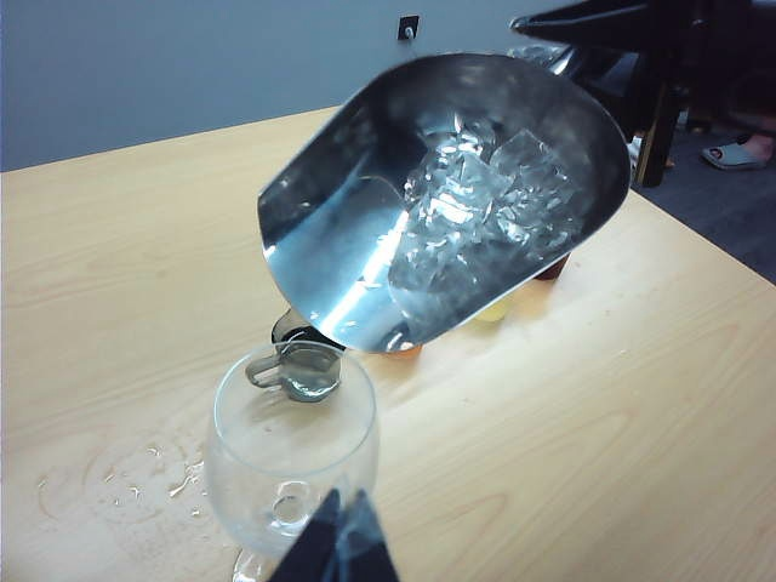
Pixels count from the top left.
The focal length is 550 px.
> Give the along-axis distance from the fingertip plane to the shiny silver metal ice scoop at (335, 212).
approximately 14.8 centimetres
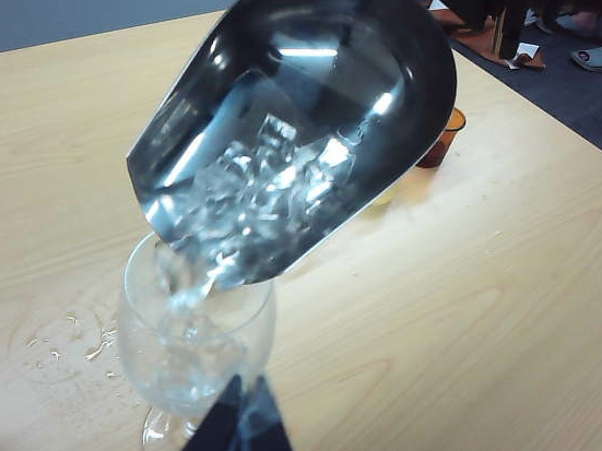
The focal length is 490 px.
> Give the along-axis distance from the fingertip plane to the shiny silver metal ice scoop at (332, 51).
approximately 19.5 centimetres
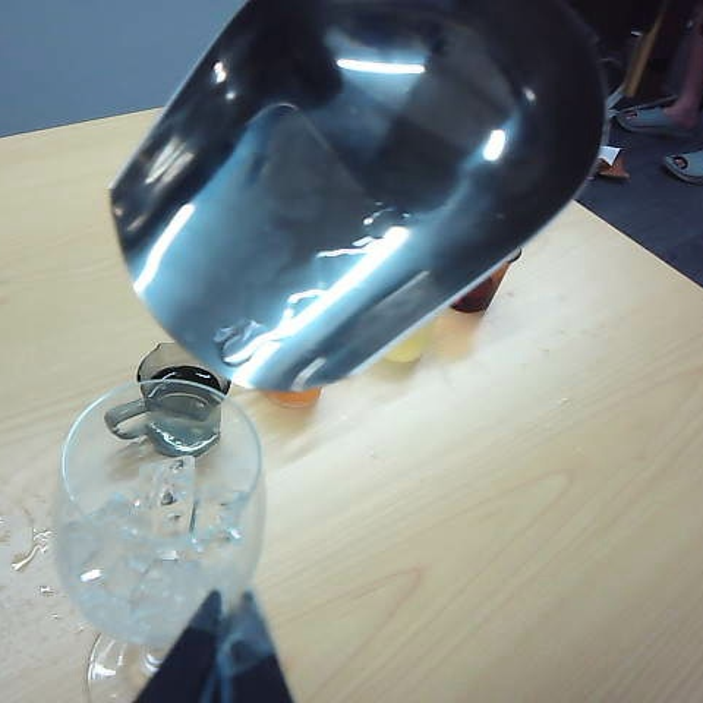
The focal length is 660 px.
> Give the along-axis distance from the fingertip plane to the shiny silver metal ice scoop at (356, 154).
approximately 16.1 centimetres
